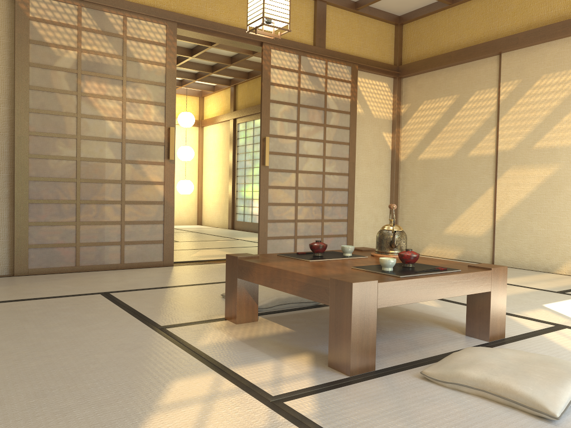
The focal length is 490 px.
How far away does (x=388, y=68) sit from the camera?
20.3 feet

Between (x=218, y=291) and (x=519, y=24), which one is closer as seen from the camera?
(x=218, y=291)

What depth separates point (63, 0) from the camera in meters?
4.02

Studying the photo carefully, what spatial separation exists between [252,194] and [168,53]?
16.6ft

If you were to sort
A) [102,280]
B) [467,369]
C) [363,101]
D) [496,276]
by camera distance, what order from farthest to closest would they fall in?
[363,101] > [102,280] > [496,276] > [467,369]

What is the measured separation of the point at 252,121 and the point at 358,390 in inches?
321

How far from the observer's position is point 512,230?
5093 mm

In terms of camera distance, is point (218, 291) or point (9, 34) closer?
point (218, 291)

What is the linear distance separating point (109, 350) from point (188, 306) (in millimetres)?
883

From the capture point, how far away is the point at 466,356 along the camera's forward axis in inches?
72.4

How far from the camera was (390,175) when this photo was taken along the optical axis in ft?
20.9

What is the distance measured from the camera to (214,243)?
6856 mm

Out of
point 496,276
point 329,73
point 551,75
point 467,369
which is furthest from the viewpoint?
point 329,73

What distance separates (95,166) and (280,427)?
3.39 meters

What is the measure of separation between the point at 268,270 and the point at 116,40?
2991 mm

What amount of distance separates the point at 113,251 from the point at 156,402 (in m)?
2.98

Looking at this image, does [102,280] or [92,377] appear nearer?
[92,377]

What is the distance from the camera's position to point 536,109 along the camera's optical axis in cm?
488

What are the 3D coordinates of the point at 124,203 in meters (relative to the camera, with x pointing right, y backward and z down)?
(-1.42, -4.36, -0.10)

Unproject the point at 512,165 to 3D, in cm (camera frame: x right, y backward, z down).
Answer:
(234, -509, -50)

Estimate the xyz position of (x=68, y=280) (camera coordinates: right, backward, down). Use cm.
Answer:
(-164, -375, 50)

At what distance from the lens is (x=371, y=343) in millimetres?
1883

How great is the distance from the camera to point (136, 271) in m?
4.22
